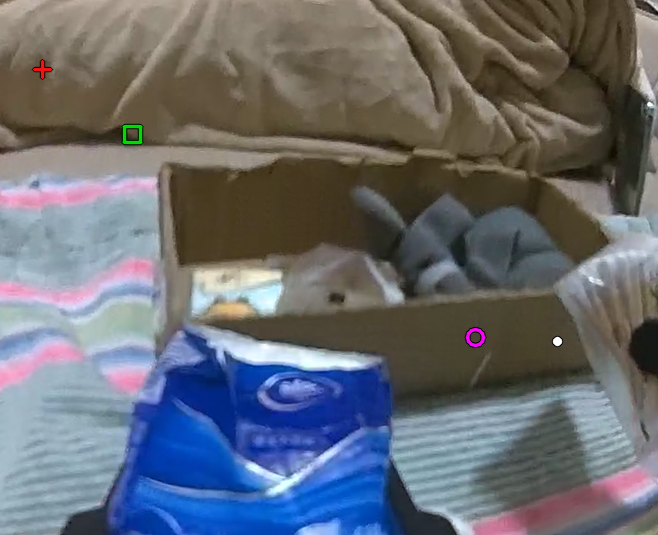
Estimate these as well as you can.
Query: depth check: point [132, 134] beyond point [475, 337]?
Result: yes
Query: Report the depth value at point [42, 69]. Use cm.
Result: 41.4 centimeters
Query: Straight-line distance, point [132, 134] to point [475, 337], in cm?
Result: 40.5 centimeters
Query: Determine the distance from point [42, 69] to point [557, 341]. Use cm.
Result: 48.1 centimeters
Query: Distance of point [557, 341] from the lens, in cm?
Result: 24.5 centimeters
